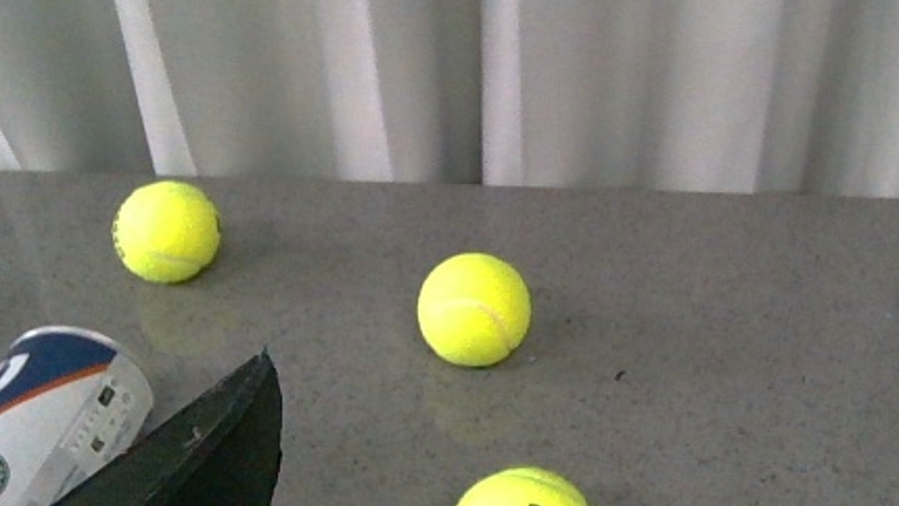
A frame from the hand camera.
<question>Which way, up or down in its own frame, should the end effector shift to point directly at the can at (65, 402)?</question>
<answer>It's down in the gripper's frame.</answer>
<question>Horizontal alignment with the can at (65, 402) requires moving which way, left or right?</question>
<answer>Left, that's it.</answer>
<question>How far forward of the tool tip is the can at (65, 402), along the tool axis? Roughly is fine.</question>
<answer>0.21 m or so.</answer>
